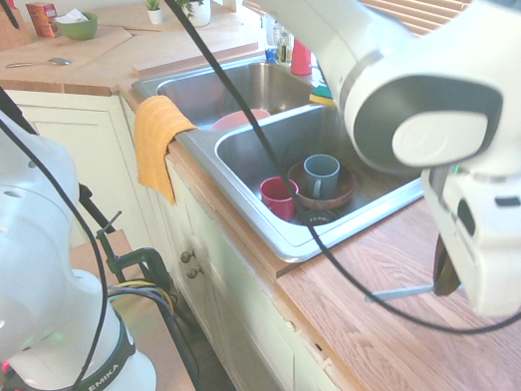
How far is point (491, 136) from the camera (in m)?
0.29
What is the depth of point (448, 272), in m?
0.45
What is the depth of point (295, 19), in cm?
34.3
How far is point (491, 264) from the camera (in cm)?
32.8
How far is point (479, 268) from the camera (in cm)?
33.8
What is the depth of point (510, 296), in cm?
34.3
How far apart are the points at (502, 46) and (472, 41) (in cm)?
2.0
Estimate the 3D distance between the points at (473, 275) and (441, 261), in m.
0.10
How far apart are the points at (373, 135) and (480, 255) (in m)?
0.15
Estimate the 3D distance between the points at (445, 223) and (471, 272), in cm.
7.1
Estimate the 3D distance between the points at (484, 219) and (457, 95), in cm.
11.4
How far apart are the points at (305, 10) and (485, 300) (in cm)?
29.7
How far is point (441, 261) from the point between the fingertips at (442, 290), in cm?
5.6
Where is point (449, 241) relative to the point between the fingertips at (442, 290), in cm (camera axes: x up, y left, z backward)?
7.6, 2.2, 8.0
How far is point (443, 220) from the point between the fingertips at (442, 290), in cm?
11.8
